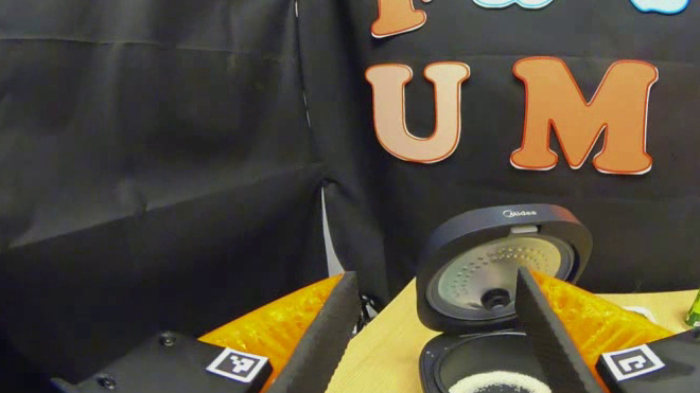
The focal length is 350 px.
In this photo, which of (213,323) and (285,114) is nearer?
(213,323)

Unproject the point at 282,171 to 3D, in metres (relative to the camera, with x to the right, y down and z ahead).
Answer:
(-0.209, -0.082, 1.033)

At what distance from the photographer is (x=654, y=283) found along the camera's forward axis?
25.14 inches

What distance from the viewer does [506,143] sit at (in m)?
0.783

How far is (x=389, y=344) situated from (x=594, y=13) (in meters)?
1.033

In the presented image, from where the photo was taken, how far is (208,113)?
801 mm

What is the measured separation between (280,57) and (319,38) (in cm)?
15.4

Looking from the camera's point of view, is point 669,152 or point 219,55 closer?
point 669,152

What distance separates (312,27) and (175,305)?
1.038 metres

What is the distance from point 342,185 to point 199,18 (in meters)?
0.754

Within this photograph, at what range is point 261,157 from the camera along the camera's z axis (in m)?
0.969

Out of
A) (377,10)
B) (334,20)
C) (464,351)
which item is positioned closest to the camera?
(464,351)

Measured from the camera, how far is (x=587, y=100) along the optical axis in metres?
0.629

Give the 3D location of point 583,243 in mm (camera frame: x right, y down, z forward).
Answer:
(283, 82, 349)

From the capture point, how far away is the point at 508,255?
398mm

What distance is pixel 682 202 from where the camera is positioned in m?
0.552

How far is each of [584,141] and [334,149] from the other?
77.3cm

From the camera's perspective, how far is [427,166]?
954 mm

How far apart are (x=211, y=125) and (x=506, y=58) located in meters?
0.784

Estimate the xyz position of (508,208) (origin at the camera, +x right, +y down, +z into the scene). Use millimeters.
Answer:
(176, 20, 352)

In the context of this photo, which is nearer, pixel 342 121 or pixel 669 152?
pixel 669 152

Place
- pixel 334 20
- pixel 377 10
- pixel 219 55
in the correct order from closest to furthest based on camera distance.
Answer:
pixel 219 55
pixel 377 10
pixel 334 20

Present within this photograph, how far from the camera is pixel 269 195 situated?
98.6 centimetres
